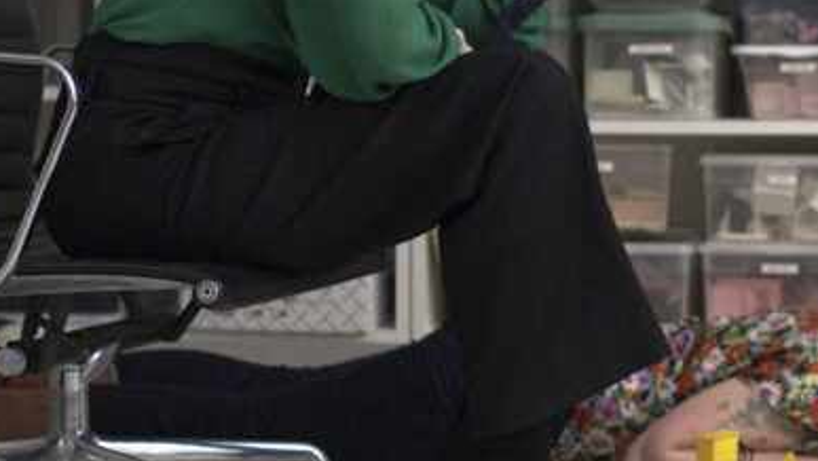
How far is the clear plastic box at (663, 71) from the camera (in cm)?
414.1
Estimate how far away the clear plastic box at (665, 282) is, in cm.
413.7
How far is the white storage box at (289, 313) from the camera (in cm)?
411.3
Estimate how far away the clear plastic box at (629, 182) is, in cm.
417.6
